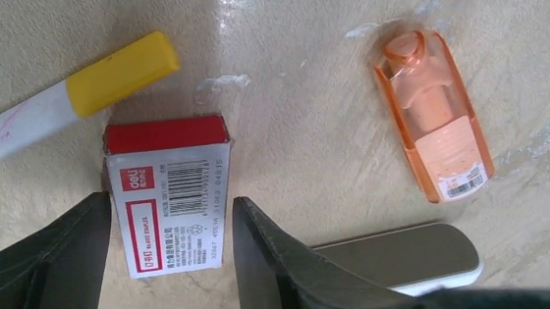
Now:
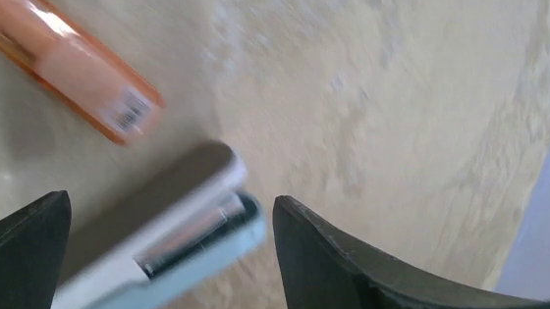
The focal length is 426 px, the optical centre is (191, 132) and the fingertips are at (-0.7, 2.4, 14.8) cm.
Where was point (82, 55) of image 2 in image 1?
[466, 135]
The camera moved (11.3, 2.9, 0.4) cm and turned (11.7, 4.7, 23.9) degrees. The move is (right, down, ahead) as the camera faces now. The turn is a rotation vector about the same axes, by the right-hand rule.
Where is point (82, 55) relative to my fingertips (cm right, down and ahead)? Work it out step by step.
Match in image 1: (466, 135)
Lens distortion: small
With the camera's turn undone = (466, 135) rotated by (-11.7, -4.7, -23.9) degrees = (415, 118)
Disparity in x = 415 − 82 = 333 px
Pixels from centre = 415 − 191 = 224 px
Depth = (focal length × move right − pixels from centre × move ahead) ÷ disparity = (426 × 11.3 − 224 × 0.4) ÷ 333 = (4813.8 − 89.6) ÷ 333 = 4724.2 ÷ 333 = 14.2 cm
Right of the camera = (x − centre x) × depth ÷ focal length = (82 − 191) × 14.2 ÷ 426 = -3.6 cm
Down from the camera = (y − centre y) × depth ÷ focal length = (55 − 132) × 14.2 ÷ 426 = -2.6 cm
Offset = (right, down, depth) − fingertips = (-3.6, -2.6, 14.2) − (-0.7, 2.4, 14.8) = (-2.9, -5.0, -0.6) cm
Would the fingertips close on that exact spot? no
